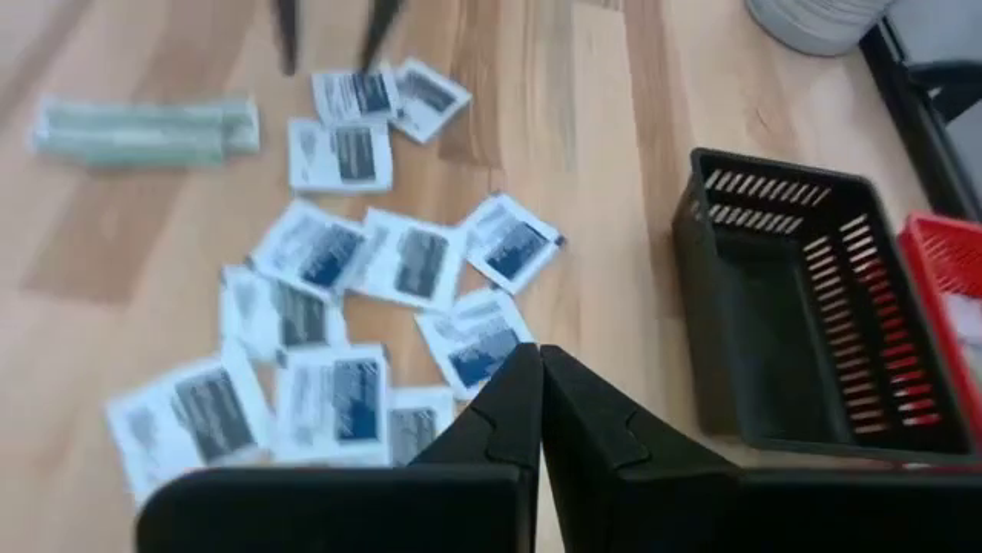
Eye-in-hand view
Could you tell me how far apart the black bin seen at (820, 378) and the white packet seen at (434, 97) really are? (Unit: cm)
28.2 centimeters
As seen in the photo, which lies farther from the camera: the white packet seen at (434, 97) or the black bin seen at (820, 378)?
the white packet
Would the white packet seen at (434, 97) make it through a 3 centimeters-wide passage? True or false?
false
